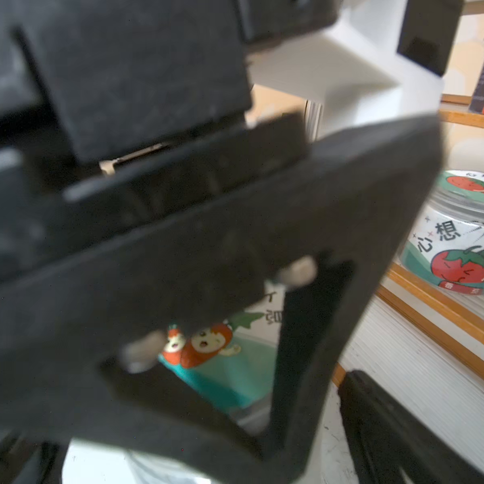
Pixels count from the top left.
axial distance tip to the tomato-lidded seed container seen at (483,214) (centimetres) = 14.3
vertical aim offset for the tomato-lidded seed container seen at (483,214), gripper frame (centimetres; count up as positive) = 0.5
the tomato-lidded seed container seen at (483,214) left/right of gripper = right
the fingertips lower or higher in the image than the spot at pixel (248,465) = higher
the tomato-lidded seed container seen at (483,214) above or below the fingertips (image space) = above
